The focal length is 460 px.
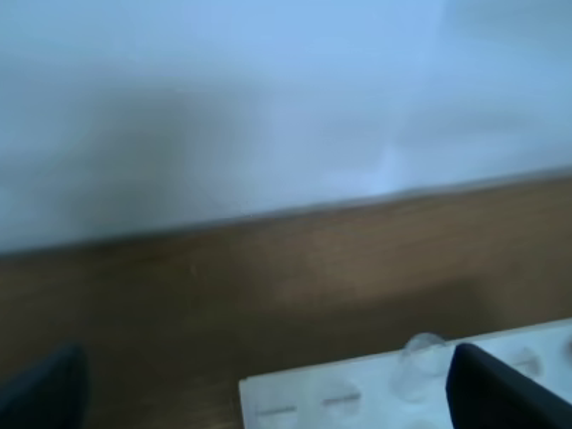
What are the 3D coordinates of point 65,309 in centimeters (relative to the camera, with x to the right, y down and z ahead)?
(-15.8, 6.8, 32.3)

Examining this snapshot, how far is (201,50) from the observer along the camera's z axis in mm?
233

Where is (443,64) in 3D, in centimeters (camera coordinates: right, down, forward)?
(9.4, -9.0, 27.6)

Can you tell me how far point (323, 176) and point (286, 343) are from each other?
122 millimetres

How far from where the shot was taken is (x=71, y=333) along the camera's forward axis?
31.4cm

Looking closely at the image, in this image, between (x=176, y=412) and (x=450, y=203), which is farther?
(x=450, y=203)

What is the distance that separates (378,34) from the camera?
24.8cm

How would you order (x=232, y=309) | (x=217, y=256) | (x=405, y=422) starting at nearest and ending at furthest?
(x=405, y=422), (x=232, y=309), (x=217, y=256)

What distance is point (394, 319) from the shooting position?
1.068ft

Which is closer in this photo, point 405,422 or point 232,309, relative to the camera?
point 405,422

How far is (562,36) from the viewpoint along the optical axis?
0.276 metres

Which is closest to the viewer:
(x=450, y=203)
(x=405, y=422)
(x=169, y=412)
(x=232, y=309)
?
(x=405, y=422)

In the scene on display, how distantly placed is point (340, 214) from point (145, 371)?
18.6cm

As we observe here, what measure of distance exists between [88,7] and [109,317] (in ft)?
0.682

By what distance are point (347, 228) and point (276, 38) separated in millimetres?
173

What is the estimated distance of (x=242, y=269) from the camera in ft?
1.126

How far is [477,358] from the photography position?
0.295ft

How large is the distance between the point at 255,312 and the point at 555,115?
26.2 cm

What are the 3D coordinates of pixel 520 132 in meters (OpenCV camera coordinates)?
(0.175, -0.062, 0.348)

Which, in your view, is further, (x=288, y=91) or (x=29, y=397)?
(x=288, y=91)

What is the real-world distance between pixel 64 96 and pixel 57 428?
0.203 meters

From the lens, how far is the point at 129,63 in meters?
0.231

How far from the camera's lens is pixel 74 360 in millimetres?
90
